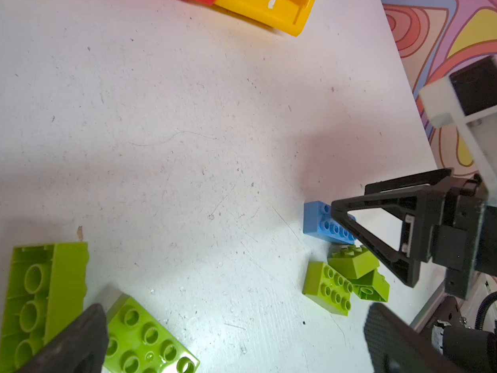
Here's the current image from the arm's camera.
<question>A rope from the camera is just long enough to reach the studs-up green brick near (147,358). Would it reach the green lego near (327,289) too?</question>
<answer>no</answer>
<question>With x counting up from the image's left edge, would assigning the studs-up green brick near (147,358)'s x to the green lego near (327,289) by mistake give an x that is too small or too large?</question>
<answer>too small</answer>
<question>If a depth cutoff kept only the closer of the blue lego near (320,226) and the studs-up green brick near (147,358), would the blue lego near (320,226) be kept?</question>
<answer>no</answer>
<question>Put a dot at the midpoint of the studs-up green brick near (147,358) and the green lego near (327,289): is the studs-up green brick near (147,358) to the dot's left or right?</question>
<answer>left</answer>
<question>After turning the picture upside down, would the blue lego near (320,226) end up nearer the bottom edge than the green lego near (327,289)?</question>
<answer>yes</answer>
